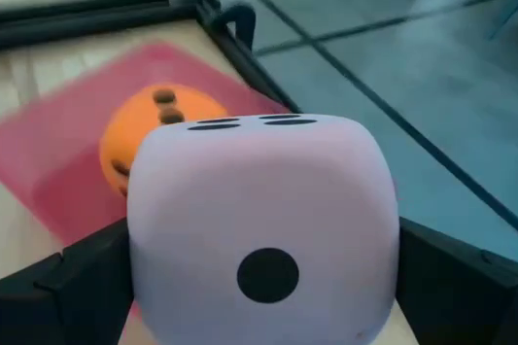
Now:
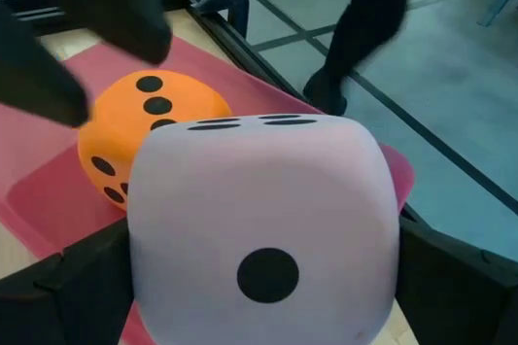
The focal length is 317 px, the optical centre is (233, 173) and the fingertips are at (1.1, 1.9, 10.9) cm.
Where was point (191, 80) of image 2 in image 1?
[200, 93]
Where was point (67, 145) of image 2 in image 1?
[86, 146]
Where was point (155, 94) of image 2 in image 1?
[169, 106]
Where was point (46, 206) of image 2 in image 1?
[67, 203]
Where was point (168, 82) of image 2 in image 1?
[180, 95]
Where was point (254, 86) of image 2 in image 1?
[258, 100]
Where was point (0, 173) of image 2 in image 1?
[31, 171]
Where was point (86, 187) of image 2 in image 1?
[103, 186]
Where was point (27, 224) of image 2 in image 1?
[51, 220]
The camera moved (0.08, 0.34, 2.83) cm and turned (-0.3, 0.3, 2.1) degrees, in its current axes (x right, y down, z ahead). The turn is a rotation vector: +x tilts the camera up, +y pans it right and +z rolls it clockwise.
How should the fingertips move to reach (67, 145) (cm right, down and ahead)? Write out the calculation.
In image 1: (86, 146)
Lens distortion: small
Corrected for the turn = (86, 146) rotated by (0.3, -0.3, -2.1) degrees = (83, 150)
Disparity in x = 83 - 67 = 16 px
Pixels from centre = 83 - 233 = -150 px
Depth = (focal length * move right - pixels from centre * move ahead) / disparity = (317 * 0.08 - (-150) * 2.83) / 16 = (25.36 - (-424.5)) / 16 = 449.86 / 16 = 28.1 cm
Right of the camera = (x - centre x) * depth / focal length = (67 - 233) * 28.1 / 317 = -14.7 cm
Down from the camera = (y - centre y) * depth / focal length = (145 - 173) * 28.1 / 317 = -2.5 cm
Offset = (right, down, depth) - fingertips = (-14.7, -2.5, 28.1) - (1.1, 1.9, 10.9) = (-15.8, -4.4, 17.2) cm
Between the fingers? no
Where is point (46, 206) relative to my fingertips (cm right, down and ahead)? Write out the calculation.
In image 1: (67, 203)
Lens distortion: small
Corrected for the turn = (67, 203) rotated by (0.3, -0.3, -2.1) degrees = (66, 208)
Disparity in x = 66 - 46 = 20 px
Pixels from centre = 66 - 233 = -167 px
Depth = (focal length * move right - pixels from centre * move ahead) / disparity = (317 * 0.08 - (-167) * 2.83) / 20 = (25.36 - (-472.61)) / 20 = 497.97 / 20 = 24.9 cm
Right of the camera = (x - centre x) * depth / focal length = (46 - 233) * 24.9 / 317 = -14.7 cm
Down from the camera = (y - centre y) * depth / focal length = (206 - 173) * 24.9 / 317 = 2.6 cm
Offset = (right, down, depth) - fingertips = (-14.7, 2.6, 24.9) - (1.1, 1.9, 10.9) = (-15.8, 0.7, 14.0) cm
Between the fingers? no
